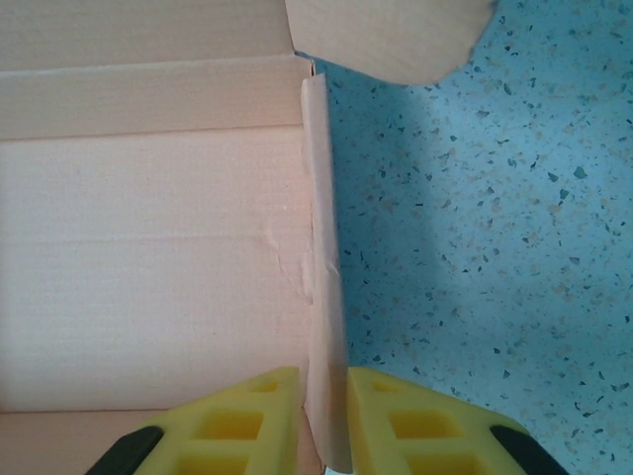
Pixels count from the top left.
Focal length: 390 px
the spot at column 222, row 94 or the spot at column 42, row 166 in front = The spot at column 222, row 94.
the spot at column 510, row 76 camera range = 5.2 in.
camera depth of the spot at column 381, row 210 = 5.3 in.
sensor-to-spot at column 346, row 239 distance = 5.3 in.
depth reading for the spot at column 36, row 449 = 4.8 in.
